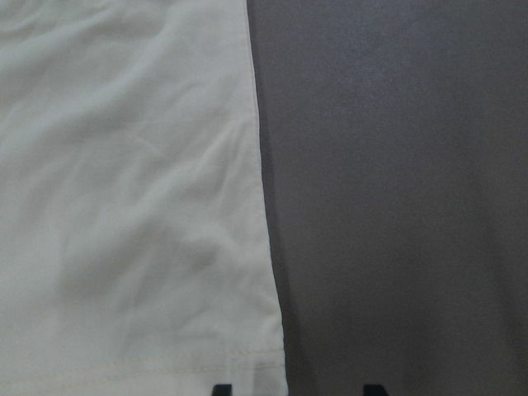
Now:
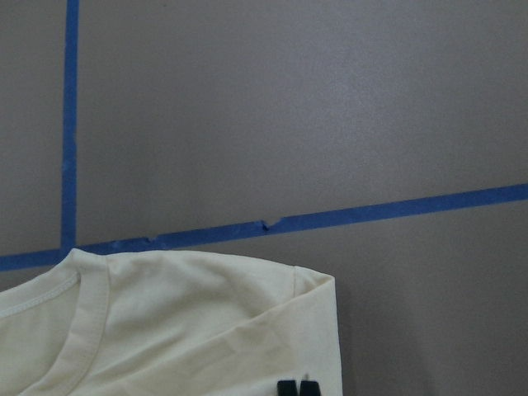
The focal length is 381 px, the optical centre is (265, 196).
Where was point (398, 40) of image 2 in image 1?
out of view
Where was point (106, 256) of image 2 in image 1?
out of view
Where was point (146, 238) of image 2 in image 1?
out of view
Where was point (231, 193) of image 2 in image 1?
out of view
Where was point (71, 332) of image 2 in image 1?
out of view
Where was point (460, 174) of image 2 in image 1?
out of view
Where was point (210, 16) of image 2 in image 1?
out of view
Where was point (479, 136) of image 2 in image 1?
out of view
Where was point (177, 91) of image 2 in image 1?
out of view
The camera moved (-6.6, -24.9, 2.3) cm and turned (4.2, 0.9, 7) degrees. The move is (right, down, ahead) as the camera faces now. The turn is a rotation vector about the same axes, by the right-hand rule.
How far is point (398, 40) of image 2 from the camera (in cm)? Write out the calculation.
In image 1: out of view, so can't triangulate
Depth by eye ~ 27.5 cm
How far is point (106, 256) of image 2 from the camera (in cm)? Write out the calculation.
In image 1: out of view, so can't triangulate
Depth by eye ~ 23.5 cm
